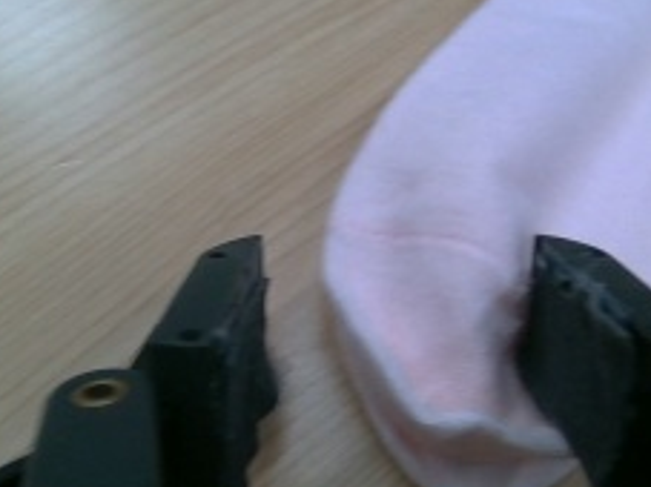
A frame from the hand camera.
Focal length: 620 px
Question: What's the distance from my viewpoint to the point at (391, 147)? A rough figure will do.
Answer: Approx. 5 in

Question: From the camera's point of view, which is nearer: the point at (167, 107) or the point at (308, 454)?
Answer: The point at (308, 454)

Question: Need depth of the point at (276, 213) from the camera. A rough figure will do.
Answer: Approx. 5 in

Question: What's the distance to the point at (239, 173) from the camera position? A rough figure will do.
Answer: Approx. 5 in

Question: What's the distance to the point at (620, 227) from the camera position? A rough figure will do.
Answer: Approx. 4 in

